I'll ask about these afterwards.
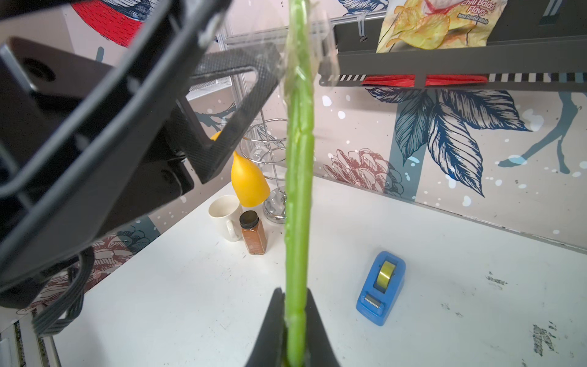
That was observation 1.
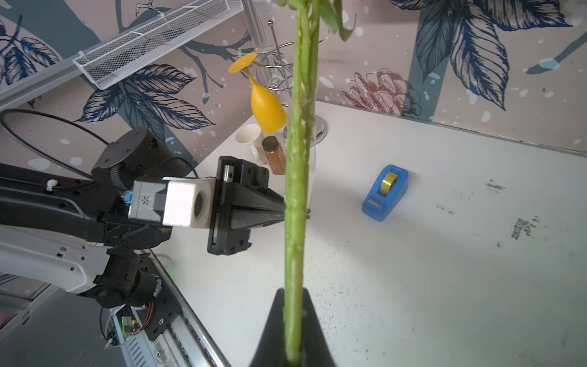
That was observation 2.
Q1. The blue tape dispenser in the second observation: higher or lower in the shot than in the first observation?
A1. higher

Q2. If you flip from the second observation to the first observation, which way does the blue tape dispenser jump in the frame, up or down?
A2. down

